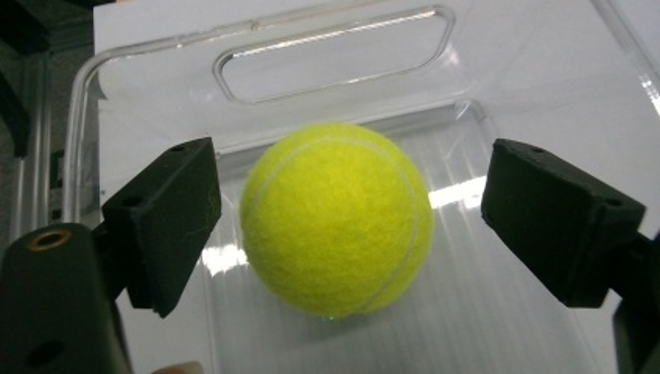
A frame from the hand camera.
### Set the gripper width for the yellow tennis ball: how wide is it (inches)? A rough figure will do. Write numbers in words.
two inches

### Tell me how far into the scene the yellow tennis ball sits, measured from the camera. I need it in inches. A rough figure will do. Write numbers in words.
four inches

